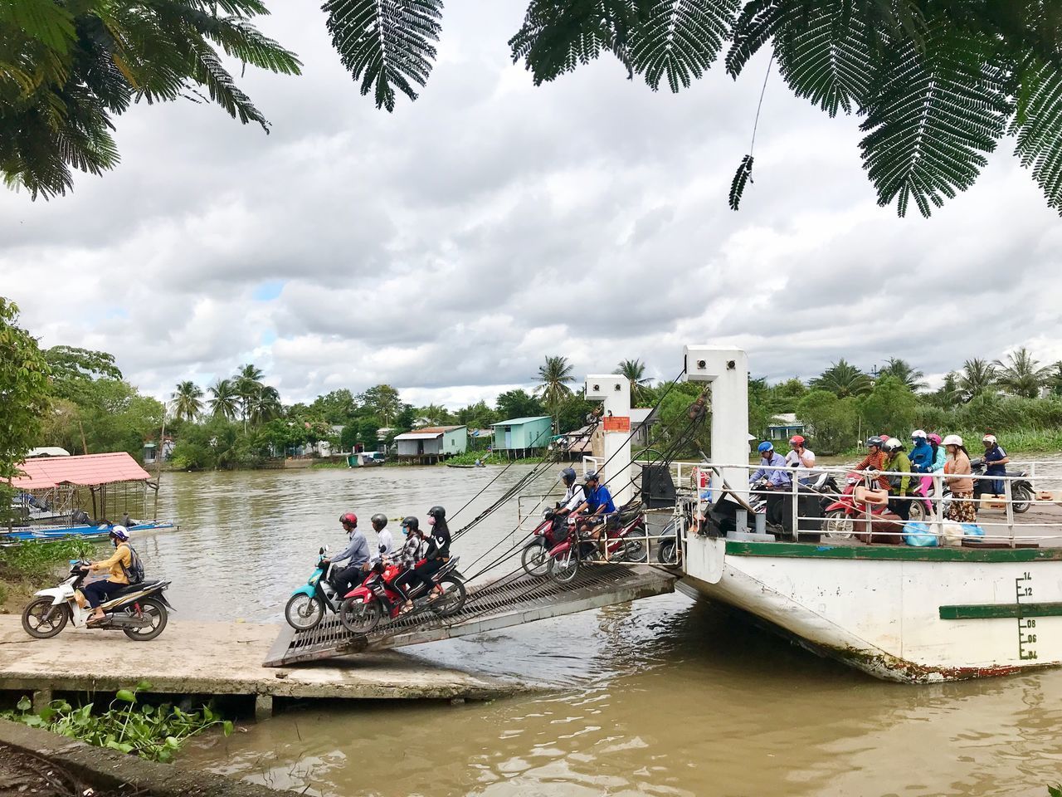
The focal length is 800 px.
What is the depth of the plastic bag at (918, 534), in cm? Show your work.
Endpoints: (903, 536), (937, 536)
Real size ~ 33.1 cm
Size in the image = 937 - 903 = 34 px
Distance from the camera = focal length * real size / size in the image = 800 * 33.1 / 34 = 778.8 cm
